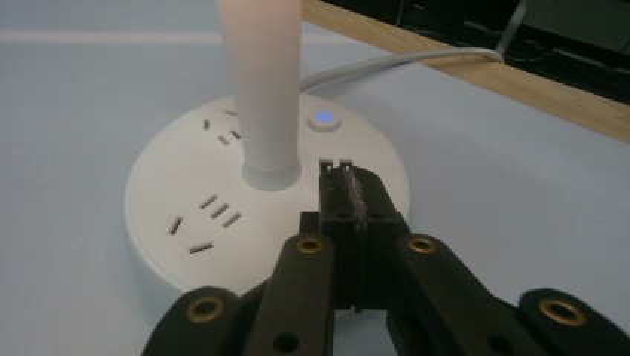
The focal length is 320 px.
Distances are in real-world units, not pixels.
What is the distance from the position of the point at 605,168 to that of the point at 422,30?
166.7 centimetres

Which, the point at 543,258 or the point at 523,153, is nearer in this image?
the point at 543,258

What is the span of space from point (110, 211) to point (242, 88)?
0.334ft

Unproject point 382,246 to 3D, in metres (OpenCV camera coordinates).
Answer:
(0.016, 0.016, 0.076)

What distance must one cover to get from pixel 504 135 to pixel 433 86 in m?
0.062

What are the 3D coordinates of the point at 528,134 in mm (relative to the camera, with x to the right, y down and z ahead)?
(140, -29, 210)

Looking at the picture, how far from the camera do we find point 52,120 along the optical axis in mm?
190

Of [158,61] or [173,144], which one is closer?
[173,144]

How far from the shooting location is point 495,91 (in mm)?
281

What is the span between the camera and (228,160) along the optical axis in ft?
0.445

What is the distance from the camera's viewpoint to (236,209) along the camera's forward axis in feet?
0.393

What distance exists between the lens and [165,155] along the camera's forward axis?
0.137 meters

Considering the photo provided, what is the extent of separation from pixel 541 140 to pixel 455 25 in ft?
5.530

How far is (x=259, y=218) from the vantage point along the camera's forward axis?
118 mm

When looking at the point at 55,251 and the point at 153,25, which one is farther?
the point at 153,25

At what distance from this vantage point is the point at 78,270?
13.1cm

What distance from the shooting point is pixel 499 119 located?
0.717ft

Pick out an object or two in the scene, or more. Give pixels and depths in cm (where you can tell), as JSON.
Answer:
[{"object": "blue light", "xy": [321, 117], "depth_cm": 15.5}, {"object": "white cable", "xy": [393, 63]}, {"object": "white stem", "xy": [260, 89], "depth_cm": 9.4}]
